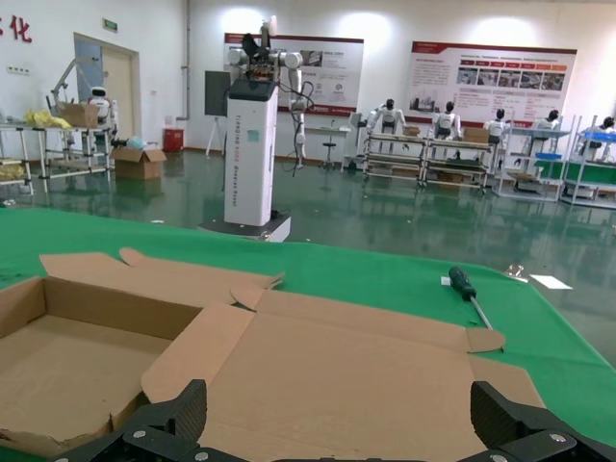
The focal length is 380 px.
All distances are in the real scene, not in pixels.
Let me check the distance from the spot at pixel (413, 67) to the spot at pixel (120, 33). Answer: ~457 centimeters
Depth to the lid @ (366, 376), please. Answer: ~39 centimeters
From where this photo was taken, how far away is the spot at pixel (67, 334)? Answer: ~45 centimeters
For this image, determine the depth of the spot at pixel (174, 285). Answer: ~56 centimeters
